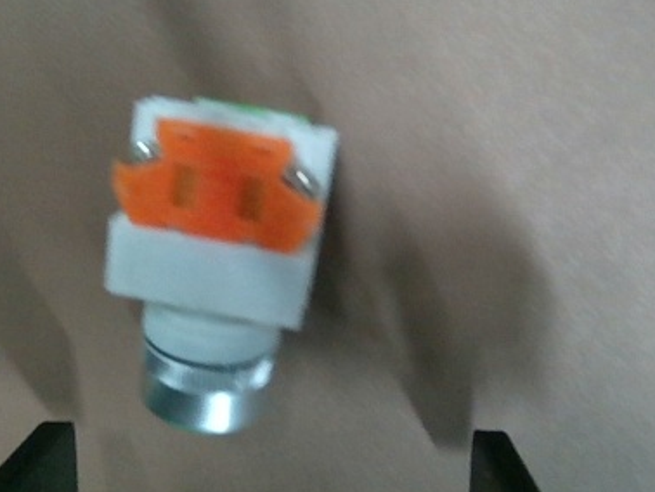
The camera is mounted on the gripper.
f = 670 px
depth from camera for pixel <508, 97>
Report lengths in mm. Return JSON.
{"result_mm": 134}
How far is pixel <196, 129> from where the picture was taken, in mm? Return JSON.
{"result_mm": 113}
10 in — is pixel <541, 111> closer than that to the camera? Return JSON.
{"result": true}
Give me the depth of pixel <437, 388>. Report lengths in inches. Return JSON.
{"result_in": 6.1}
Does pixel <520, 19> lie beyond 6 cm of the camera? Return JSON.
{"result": true}
